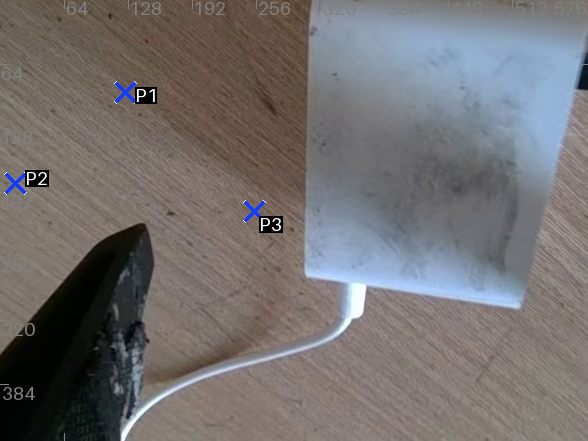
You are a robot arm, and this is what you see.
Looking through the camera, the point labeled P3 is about sixteen centimetres away.
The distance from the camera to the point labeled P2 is seventeen centimetres.
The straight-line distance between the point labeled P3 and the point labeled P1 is four centimetres.
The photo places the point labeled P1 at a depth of fifteen centimetres.
